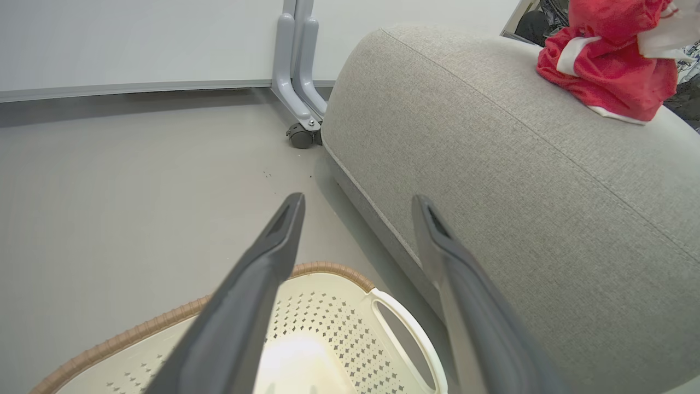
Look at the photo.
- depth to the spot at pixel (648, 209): 8.4 in
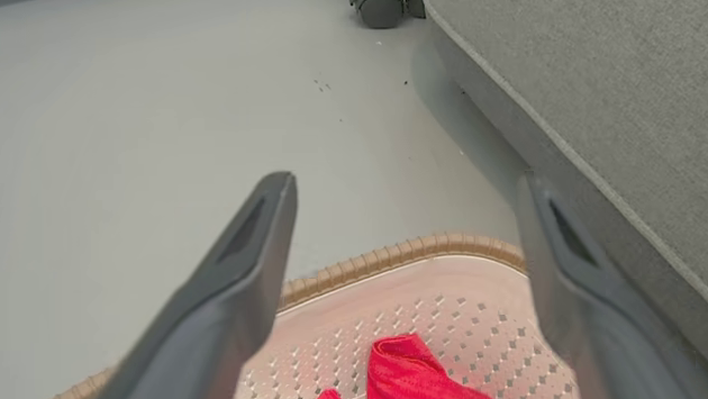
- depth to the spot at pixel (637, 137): 12.9 in
